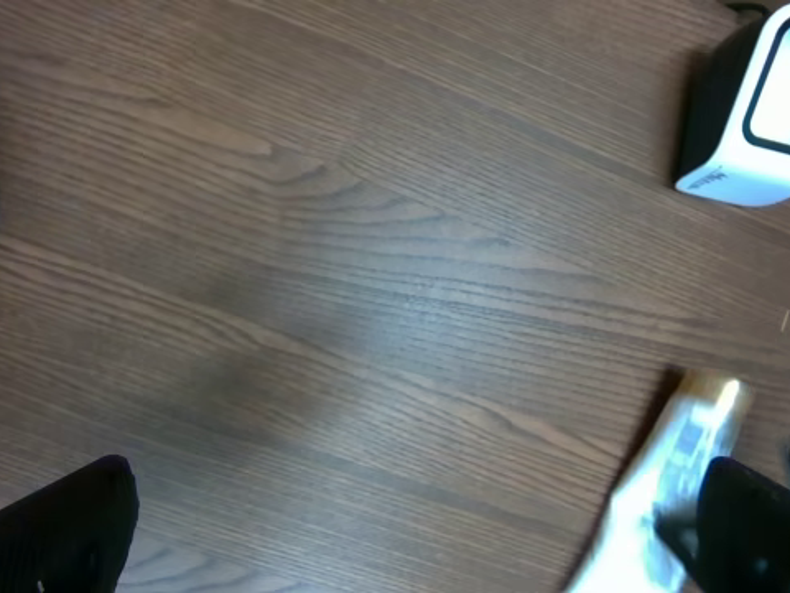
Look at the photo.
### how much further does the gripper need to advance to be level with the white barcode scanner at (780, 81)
Roughly 31.9 centimetres.

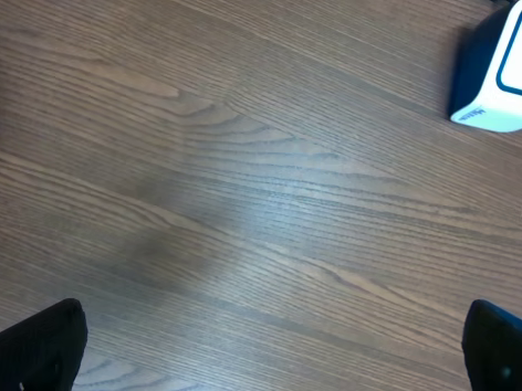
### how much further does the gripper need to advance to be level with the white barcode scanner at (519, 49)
Roughly 31.6 centimetres.

